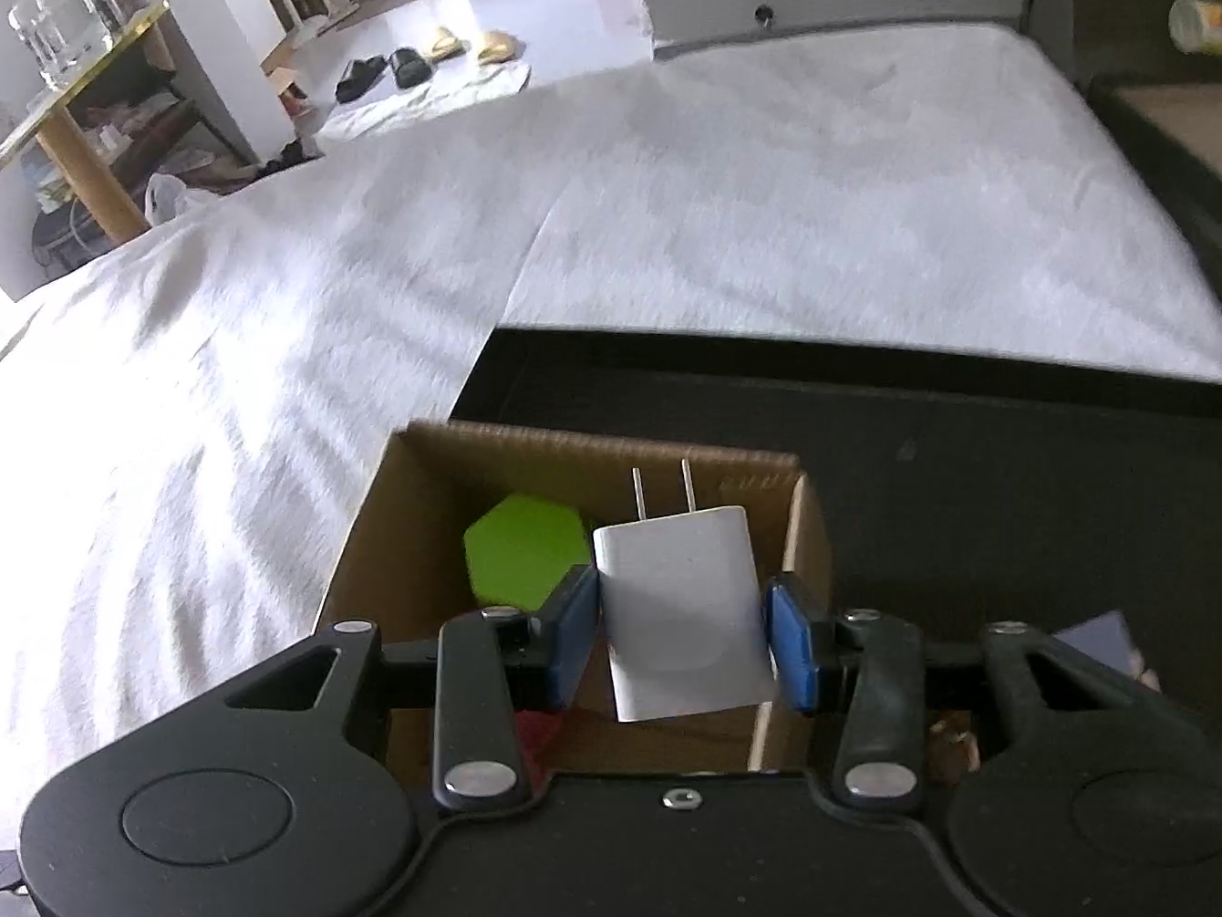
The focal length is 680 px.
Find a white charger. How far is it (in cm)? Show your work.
Pixel: (686, 613)
Opposite edges: (601, 600), (755, 576)
Span in pixels = sqrt((755 - 601)^2 + (600 - 576)^2) = 156 px
True span ≈ 2.9 cm
Distance = focal length * true span / span in pixels = 680 * 2.9 / 156 = 12.6 cm
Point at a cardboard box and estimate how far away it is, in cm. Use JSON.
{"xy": [572, 449], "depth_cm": 22.0}
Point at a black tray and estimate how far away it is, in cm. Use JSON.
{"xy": [1028, 476], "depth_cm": 27.7}
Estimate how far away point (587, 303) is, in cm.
40.6
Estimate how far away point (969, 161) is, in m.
0.404
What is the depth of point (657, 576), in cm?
12.6
